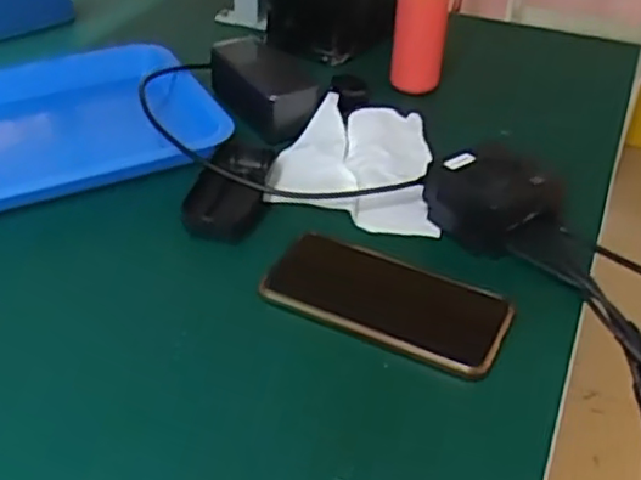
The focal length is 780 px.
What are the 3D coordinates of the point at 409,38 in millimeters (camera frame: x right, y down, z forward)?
(93, -212, 805)

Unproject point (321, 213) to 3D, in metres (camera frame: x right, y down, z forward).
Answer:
(0.001, -0.022, 0.625)

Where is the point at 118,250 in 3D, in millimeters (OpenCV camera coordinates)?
(-163, 9, 624)

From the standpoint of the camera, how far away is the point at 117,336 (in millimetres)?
603

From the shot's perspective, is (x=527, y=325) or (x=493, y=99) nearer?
(x=527, y=325)

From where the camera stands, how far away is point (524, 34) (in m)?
0.985

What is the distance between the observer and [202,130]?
0.707m

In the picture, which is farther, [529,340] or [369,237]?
[369,237]

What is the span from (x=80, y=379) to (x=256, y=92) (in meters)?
0.296

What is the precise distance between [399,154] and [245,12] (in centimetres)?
35.1

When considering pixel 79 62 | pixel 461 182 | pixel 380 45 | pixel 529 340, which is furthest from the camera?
pixel 380 45

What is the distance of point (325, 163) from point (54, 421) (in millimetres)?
299

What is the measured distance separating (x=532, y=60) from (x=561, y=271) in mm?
485

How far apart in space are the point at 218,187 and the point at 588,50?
59.9 cm

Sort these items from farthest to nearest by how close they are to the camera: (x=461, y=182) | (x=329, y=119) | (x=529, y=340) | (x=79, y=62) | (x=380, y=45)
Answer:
(x=380, y=45)
(x=79, y=62)
(x=329, y=119)
(x=461, y=182)
(x=529, y=340)

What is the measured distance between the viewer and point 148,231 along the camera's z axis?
63.6cm

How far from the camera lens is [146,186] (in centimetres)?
64.0

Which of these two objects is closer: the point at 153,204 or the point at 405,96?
the point at 153,204

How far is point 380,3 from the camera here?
33.73 inches

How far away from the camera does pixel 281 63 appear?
821 millimetres

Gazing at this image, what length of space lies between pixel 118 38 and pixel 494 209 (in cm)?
76.1

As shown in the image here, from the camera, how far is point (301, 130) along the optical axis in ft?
2.401

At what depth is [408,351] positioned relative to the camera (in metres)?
0.509
